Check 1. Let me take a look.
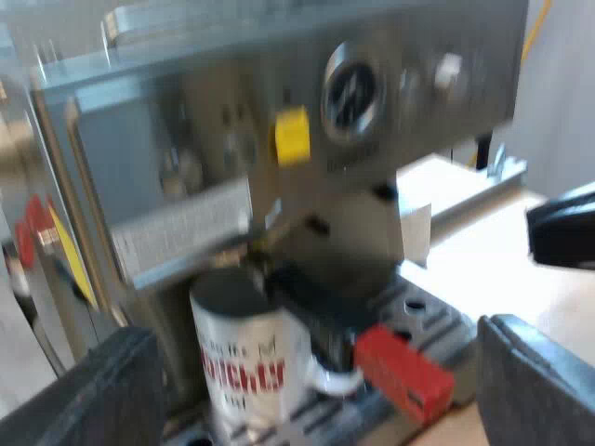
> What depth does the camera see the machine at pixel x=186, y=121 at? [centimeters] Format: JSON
{"result_cm": 23.8}
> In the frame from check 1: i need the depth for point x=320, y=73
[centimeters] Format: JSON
{"result_cm": 27.6}
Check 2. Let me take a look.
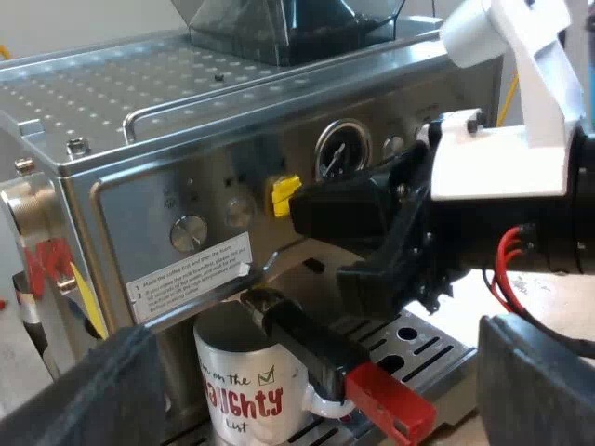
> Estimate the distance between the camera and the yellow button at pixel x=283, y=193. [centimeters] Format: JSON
{"result_cm": 30.5}
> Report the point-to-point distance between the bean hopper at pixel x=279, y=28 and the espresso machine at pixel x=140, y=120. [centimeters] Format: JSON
{"result_cm": 13.2}
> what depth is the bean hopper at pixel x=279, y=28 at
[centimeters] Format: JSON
{"result_cm": 35.1}
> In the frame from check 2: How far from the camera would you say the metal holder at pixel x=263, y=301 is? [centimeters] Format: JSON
{"result_cm": 35.8}
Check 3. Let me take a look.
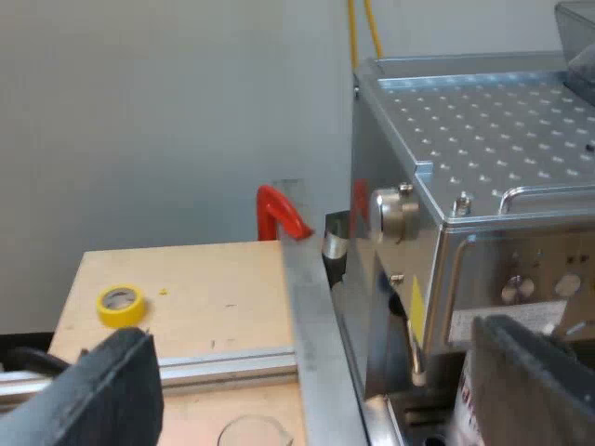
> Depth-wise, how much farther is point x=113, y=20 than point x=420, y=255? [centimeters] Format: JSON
{"result_cm": 55.4}
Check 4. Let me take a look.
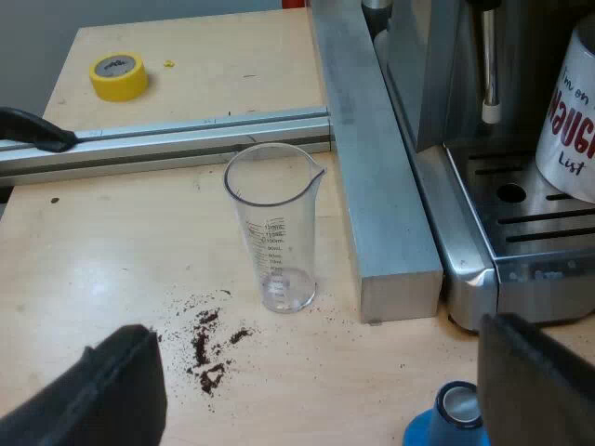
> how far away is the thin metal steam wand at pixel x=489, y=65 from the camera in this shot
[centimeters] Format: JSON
{"result_cm": 36.4}
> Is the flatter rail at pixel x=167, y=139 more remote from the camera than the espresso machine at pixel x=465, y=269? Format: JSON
{"result": true}
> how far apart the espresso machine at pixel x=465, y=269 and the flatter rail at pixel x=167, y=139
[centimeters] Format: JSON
{"result_cm": 28.3}
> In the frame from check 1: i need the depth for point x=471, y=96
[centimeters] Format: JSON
{"result_cm": 36.0}
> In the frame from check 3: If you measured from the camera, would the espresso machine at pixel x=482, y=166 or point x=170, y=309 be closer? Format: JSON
{"result": "espresso machine at pixel x=482, y=166"}
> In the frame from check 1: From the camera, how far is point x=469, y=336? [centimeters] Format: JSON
{"result_cm": 47.3}
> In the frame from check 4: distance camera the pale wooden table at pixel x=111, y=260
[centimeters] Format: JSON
{"result_cm": 44.3}
